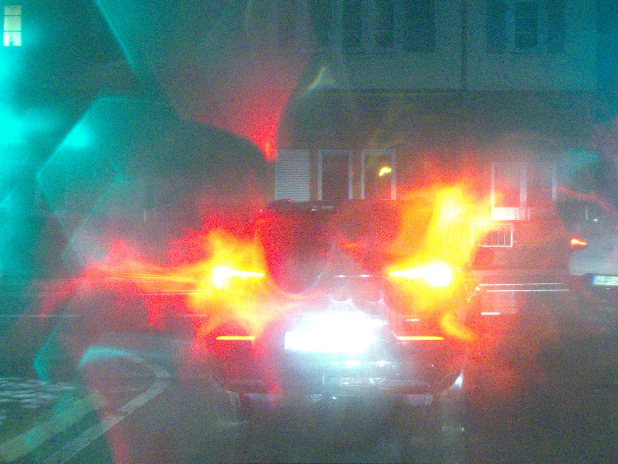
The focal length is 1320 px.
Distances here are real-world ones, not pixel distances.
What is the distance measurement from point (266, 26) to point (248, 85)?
55.4 inches

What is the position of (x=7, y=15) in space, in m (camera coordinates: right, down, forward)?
(-8.16, -5.82, 35.87)

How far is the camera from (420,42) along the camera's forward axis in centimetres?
3013

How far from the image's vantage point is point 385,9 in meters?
30.4

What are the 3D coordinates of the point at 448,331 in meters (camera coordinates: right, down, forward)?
(0.88, 0.62, 8.29)

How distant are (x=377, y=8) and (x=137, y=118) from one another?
243 inches

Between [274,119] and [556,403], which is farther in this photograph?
[274,119]

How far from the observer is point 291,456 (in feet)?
27.3

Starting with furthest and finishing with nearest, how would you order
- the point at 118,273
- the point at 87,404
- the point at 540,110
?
1. the point at 540,110
2. the point at 118,273
3. the point at 87,404

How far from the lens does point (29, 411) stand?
9.35 m

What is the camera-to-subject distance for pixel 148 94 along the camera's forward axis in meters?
31.0

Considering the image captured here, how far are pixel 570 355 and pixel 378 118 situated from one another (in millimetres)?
16272

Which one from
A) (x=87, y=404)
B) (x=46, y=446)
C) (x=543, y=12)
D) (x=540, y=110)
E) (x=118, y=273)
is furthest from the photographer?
(x=543, y=12)

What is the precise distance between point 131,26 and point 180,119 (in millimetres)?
2417

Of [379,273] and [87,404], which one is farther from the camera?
[87,404]

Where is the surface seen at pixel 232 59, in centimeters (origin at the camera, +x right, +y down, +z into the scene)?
(-177, -394, 3055)

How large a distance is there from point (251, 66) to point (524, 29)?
633 centimetres

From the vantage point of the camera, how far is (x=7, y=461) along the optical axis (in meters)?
7.75

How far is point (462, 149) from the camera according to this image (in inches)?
1193

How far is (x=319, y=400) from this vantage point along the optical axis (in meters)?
8.24

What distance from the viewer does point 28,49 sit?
31097mm

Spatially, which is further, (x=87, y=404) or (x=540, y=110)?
(x=540, y=110)

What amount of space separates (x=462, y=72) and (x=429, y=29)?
1232mm
